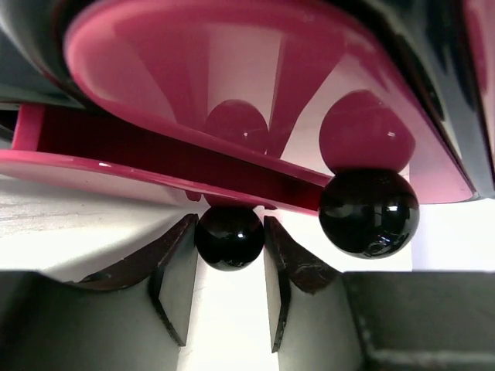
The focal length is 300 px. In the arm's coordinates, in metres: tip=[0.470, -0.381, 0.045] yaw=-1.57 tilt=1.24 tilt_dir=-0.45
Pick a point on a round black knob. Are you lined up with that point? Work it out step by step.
Round black knob: at (368, 214)
Spot straight below the gripper: (230, 222)
Gap right in the picture: about -0.021 m (as if seen from straight overhead; perspective puts the point's pixel right of the landing spot)
Gap up in the picture: about 0.000 m
Picture right, in the arm's axes = (cos(yaw), sin(yaw)) = (cos(-1.57), sin(-1.57)) = (0.001, -1.000)
Picture up, in the arm's axes = (-sin(yaw), cos(yaw)) = (1.000, 0.001)
Move = gap right * picture right + gap up * picture up = -0.021 * (0.001, -1.000) + 0.000 * (1.000, 0.001) = (0.000, 0.021) m
Goal = tip + move = (0.470, -0.381) + (0.000, 0.021) = (0.470, -0.360) m
Distance to move = sqrt(0.000^2 + 0.021^2) = 0.021 m
Lined up (within 0.02 m)? 0.021 >= 0.02, so no
